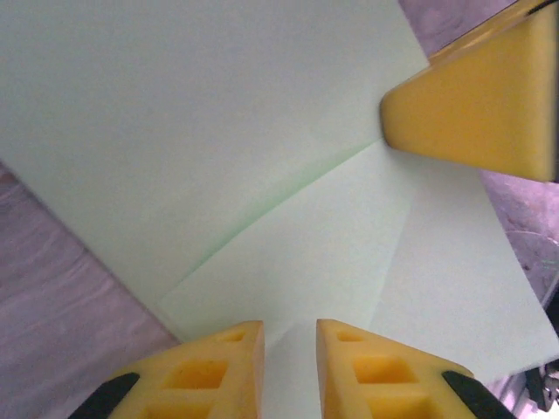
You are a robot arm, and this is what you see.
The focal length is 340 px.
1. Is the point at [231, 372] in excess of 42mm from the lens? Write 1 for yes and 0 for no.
1
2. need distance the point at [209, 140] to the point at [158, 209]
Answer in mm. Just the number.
22
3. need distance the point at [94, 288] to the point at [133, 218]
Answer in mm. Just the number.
18
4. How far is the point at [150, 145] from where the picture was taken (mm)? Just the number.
80
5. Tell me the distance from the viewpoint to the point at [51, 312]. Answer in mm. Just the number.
72
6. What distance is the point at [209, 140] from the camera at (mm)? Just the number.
88
